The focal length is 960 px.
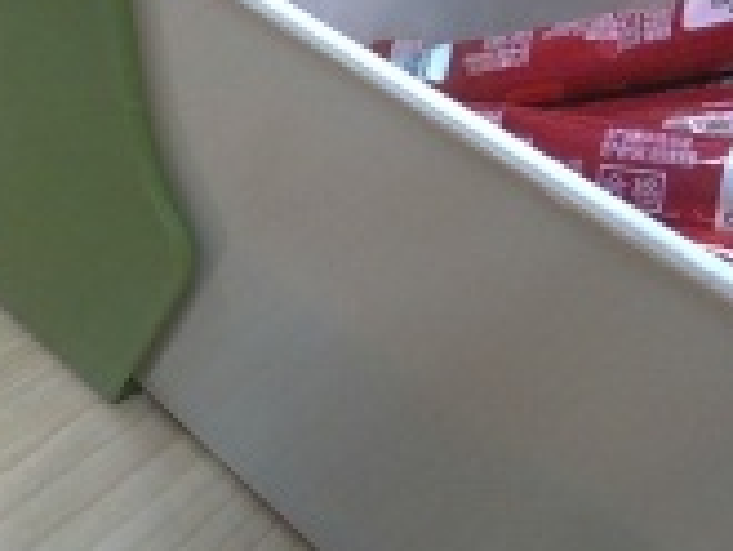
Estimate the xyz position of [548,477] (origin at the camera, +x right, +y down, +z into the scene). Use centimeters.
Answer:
(1.9, 2.2, 10.6)

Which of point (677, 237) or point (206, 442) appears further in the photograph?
point (206, 442)

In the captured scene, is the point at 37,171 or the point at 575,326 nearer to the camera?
the point at 575,326

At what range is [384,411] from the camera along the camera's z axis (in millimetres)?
127

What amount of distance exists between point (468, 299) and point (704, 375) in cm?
2.4

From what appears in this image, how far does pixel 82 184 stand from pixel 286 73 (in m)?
0.063

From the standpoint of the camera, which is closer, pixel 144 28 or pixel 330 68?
pixel 330 68

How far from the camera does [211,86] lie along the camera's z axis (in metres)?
0.120

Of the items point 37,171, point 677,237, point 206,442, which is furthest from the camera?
point 206,442

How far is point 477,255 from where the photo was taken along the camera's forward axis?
0.094 meters

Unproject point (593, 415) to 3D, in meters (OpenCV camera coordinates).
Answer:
(0.021, 0.014, 0.095)

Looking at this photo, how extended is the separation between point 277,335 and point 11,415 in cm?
8.5

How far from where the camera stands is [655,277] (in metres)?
0.081

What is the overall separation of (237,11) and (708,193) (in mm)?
63

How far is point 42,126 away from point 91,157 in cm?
1.2

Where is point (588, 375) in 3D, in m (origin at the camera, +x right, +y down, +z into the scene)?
(0.020, 0.009, 0.092)

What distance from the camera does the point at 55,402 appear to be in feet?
0.660

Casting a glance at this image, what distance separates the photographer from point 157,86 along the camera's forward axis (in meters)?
0.127

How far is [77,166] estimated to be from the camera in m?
0.149

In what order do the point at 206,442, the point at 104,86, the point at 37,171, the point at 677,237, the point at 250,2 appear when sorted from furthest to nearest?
the point at 206,442 > the point at 37,171 > the point at 104,86 > the point at 250,2 > the point at 677,237

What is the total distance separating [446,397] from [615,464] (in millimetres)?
21

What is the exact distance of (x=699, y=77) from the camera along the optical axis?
0.532ft

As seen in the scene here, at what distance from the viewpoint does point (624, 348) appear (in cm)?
8.8
